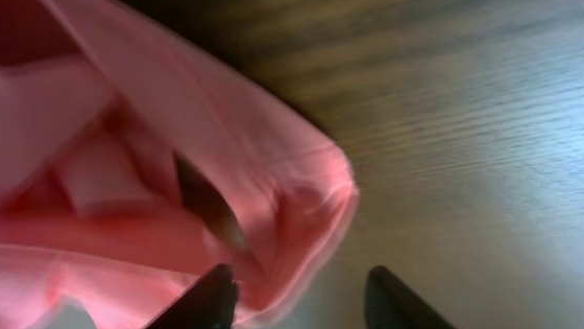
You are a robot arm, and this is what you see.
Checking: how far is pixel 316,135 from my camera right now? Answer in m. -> 0.114 meters
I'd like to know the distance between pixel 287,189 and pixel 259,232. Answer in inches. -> 0.9 inches
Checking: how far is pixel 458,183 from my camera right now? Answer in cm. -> 11.9 centimeters
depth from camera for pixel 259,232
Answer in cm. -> 13.7 centimeters
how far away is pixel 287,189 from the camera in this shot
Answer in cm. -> 12.8 centimeters
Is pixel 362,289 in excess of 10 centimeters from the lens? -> yes
